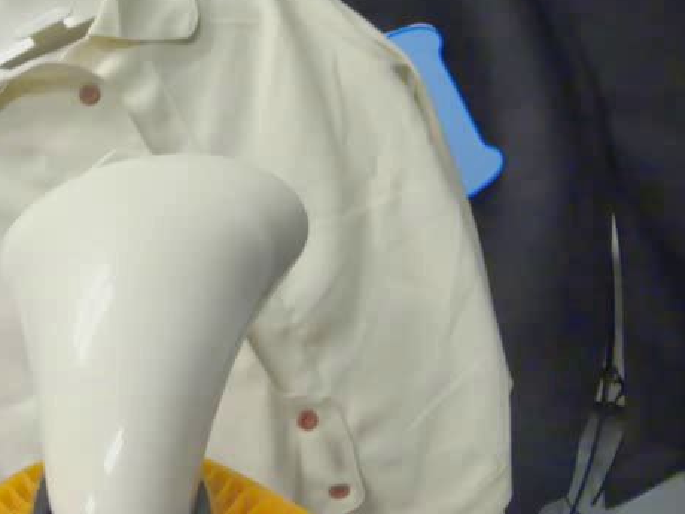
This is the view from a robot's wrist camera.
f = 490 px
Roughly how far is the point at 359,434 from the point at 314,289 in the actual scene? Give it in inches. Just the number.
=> 4.7
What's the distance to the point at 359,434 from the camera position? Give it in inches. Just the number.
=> 12.4
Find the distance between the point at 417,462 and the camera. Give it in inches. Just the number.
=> 13.1
